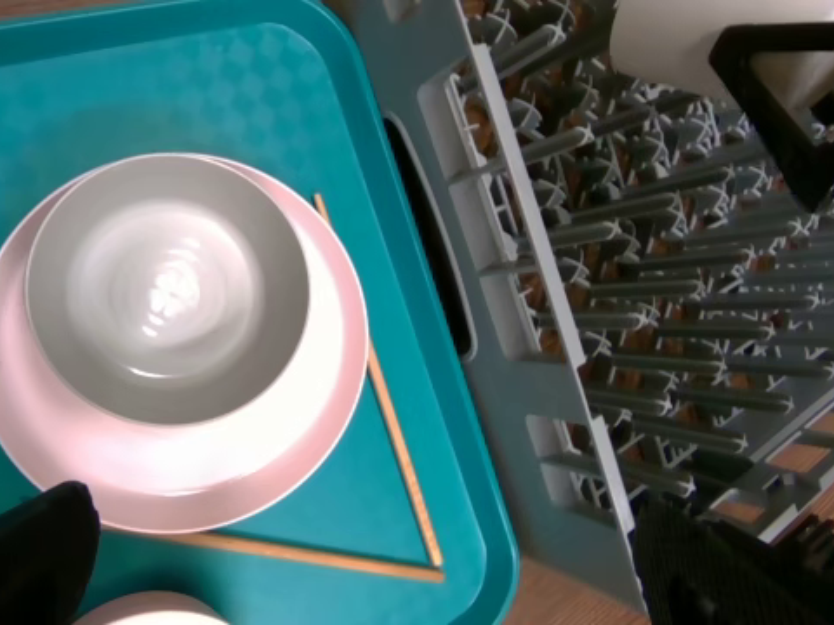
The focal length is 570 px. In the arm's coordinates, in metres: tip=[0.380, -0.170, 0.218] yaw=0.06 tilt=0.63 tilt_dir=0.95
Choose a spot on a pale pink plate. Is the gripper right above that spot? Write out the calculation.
Pale pink plate: pixel (66, 441)
Where the gripper would land: (199, 390)
Offset right in the picture ≈ -0.059 m
Offset up in the picture ≈ -0.025 m
Picture right, in the arm's axes = (cos(yaw), sin(yaw)) = (cos(0.06), sin(0.06)) = (0.998, 0.060)
Picture up, in the arm's axes = (-sin(yaw), cos(yaw)) = (-0.060, 0.998)
Move = offset right × picture right + offset up × picture up = -0.059 × (0.998, 0.060) + (-0.025) × (-0.060, 0.998) = (-0.057, -0.028) m
Goal = tip + move = (0.380, -0.170) + (-0.057, -0.028) = (0.323, -0.198) m
Distance to move = √((-0.057)² + (-0.028)²) = 0.064 m
Lined up (within 0.02 m)? 0.064 ≥ 0.02, so no
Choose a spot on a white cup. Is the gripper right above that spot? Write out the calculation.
White cup: pixel (666, 28)
Where the gripper would land: (199, 390)
Offset right in the picture ≈ 0.193 m
Offset up in the picture ≈ 0.172 m
Picture right, in the arm's axes = (cos(yaw), sin(yaw)) = (cos(0.06), sin(0.06)) = (0.998, 0.060)
Picture up, in the arm's axes = (-sin(yaw), cos(yaw)) = (-0.060, 0.998)
Move = offset right × picture right + offset up × picture up = 0.193 × (0.998, 0.060) + 0.172 × (-0.060, 0.998) = (0.182, 0.183) m
Goal = tip + move = (0.380, -0.170) + (0.182, 0.183) = (0.562, 0.013) m
Distance to move = √(0.182² + 0.183²) = 0.258 m
Lined up (within 0.02 m)? 0.258 ≥ 0.02, so no
